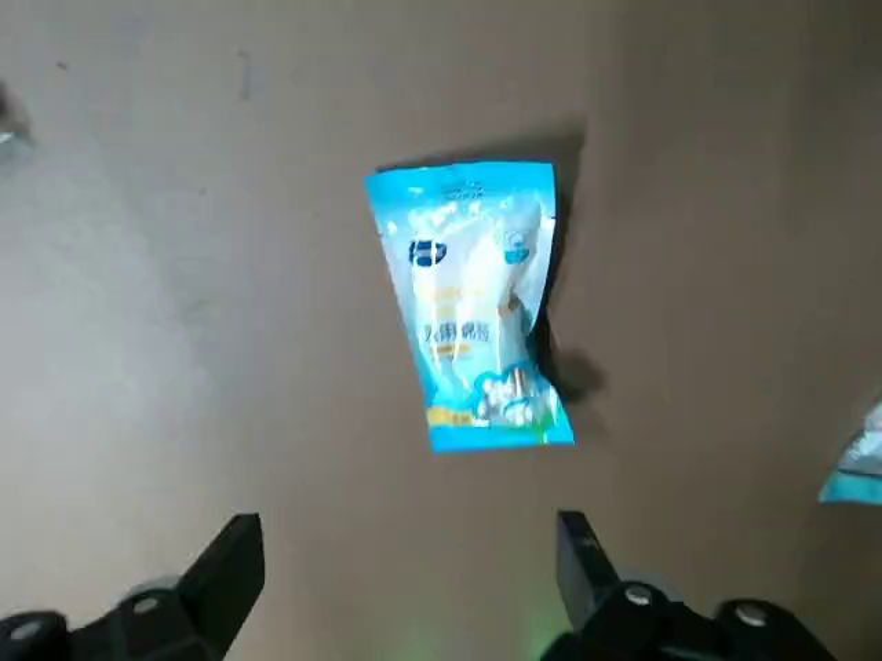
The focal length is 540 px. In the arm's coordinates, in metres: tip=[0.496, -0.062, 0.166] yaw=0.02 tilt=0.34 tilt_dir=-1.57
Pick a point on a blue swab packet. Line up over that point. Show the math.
Blue swab packet: at (476, 311)
Going straight down, the gripper lands at: (429, 308)
Error right in the image ≈ 0.025 m
Error up in the image ≈ 0.000 m
Image right, in the arm's axes = (cos(yaw), sin(yaw)) = (cos(0.02), sin(0.02)) = (1.000, 0.020)
Image up, in the arm's axes = (-sin(yaw), cos(yaw)) = (-0.020, 1.000)
Move = error right × image right + error up × image up = 0.025 × (1.000, 0.020) + 0.000 × (-0.020, 1.000) = (0.025, 0.001) m
Target = tip + move = (0.496, -0.062) + (0.025, 0.001) = (0.521, -0.061) m
Distance to move = √(0.025² + 0.001²) = 0.025 m
Lined up to begin with (within 0.02 m)? 0.025 ≥ 0.02, so no
